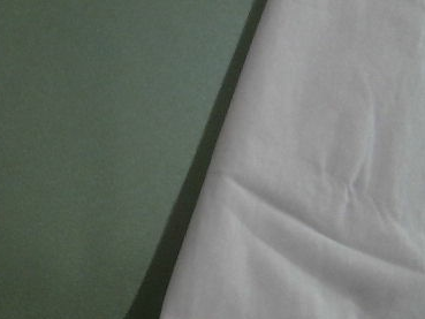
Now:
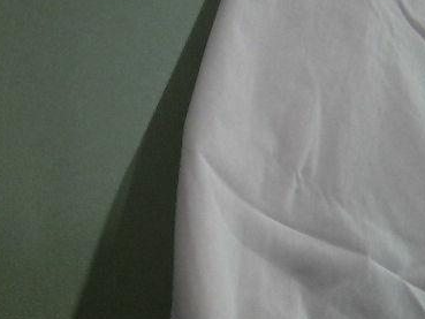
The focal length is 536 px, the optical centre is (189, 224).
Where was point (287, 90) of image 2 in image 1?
[338, 98]
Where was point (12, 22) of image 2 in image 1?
[53, 29]
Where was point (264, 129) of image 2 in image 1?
[315, 140]
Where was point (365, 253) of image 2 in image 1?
[423, 271]
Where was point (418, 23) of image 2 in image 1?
out of view
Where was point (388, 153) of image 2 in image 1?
out of view
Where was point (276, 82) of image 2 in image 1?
[327, 89]
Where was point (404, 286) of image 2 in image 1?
out of view
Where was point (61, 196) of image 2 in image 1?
[105, 213]
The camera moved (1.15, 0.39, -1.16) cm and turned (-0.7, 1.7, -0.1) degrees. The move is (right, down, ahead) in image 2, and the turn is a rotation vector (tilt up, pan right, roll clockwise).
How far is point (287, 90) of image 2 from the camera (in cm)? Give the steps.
In image 1: (338, 98)
Lens distortion: small
With the camera's turn undone = (338, 98) rotated by (0.7, -1.7, 0.1) degrees = (322, 92)
Disparity in x = 322 - 287 = 35 px
Pixels from centre = 322 - 189 = 133 px
Depth = (focal length * move right - pixels from centre * move ahead) / disparity = (536 * 1.15 - 133 * (-1.16)) / 35 = (616.4 - (-154.28)) / 35 = 770.68 / 35 = 22.0 cm
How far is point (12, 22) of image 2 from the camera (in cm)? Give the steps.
In image 1: (53, 29)
Lens distortion: small
With the camera's turn undone = (53, 29) rotated by (0.7, -1.7, 0.1) degrees = (36, 20)
Disparity in x = 36 - 12 = 24 px
Pixels from centre = 36 - 189 = -153 px
Depth = (focal length * move right - pixels from centre * move ahead) / disparity = (536 * 1.15 - (-153) * (-1.16)) / 24 = (616.4 - 177.48) / 24 = 438.92 / 24 = 18.3 cm
